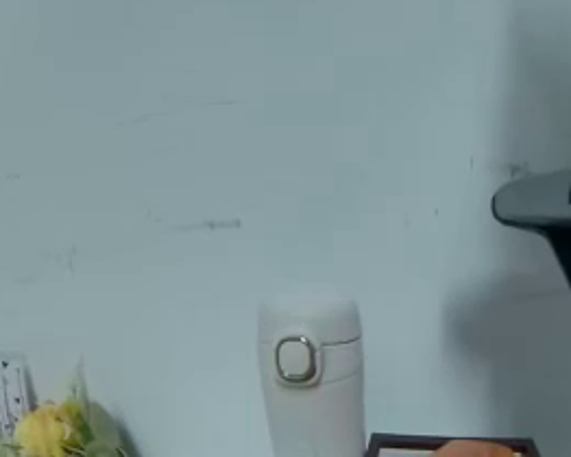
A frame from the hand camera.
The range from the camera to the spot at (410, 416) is 27 centimeters.
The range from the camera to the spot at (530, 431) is 25 centimeters.
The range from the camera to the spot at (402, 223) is 28 centimeters.
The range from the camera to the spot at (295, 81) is 30 centimeters.
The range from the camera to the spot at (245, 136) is 30 centimeters.
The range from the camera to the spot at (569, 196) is 14 centimeters.
